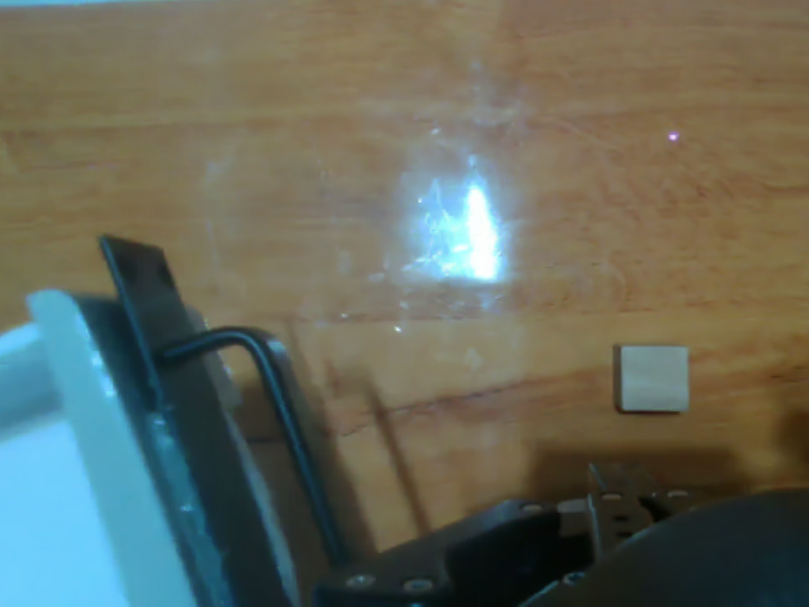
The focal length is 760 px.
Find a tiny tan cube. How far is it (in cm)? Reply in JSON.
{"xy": [651, 365], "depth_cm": 34.6}
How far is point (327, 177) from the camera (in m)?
0.379
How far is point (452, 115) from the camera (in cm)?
38.0
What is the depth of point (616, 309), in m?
0.376
